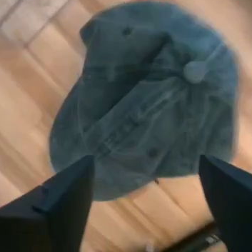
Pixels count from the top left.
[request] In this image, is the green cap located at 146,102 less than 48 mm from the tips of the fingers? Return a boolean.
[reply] False
